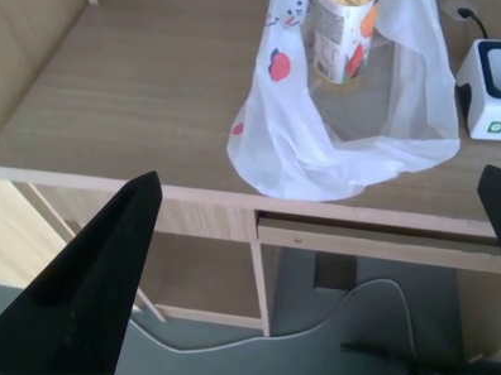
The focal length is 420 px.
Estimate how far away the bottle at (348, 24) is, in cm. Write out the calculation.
Real size: about 6.9 cm
Endpoints: (316, 19), (373, 28)
Size in the image = sqrt((373 - 316)^2 + (28 - 19)^2) = 58 px
Distance = focal length * real size / size in the image = 420 * 6.9 / 58 = 50.0 cm
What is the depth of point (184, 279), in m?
1.059
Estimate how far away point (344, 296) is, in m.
1.155
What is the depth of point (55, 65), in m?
0.597
